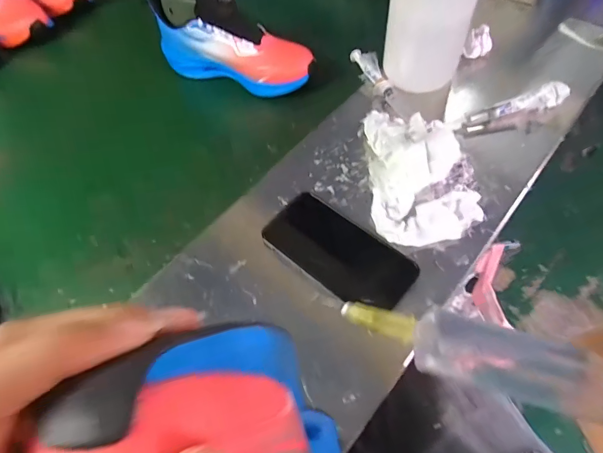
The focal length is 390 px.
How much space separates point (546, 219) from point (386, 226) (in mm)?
1202

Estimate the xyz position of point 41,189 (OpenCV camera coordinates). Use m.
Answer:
(-0.346, -0.049, 0.518)

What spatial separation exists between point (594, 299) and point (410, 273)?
1.046m

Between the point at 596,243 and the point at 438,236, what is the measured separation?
44.13 inches

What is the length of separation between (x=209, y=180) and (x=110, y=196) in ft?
0.422

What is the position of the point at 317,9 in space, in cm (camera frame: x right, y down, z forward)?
(4.7, -63.0, 113.4)

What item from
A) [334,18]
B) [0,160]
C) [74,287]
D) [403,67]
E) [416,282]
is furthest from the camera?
[334,18]

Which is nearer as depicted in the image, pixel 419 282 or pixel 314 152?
pixel 419 282

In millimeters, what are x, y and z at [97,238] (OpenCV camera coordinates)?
(-241, 14, 461)

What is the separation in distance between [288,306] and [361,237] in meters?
0.098

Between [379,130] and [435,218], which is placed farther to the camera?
[379,130]

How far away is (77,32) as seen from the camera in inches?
28.40

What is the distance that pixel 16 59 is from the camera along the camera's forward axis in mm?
688

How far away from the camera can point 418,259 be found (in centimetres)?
37.6

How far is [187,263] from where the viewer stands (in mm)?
396

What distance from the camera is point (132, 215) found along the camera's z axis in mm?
475

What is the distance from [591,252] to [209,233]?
4.266 ft

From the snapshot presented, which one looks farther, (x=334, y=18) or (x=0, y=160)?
(x=334, y=18)

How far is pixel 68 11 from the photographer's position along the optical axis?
0.704 metres

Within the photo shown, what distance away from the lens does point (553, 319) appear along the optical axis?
3.520 feet

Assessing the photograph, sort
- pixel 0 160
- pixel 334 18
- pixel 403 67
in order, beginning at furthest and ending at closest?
pixel 334 18 → pixel 0 160 → pixel 403 67

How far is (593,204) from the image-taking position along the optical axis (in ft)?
3.866

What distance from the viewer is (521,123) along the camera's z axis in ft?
1.537
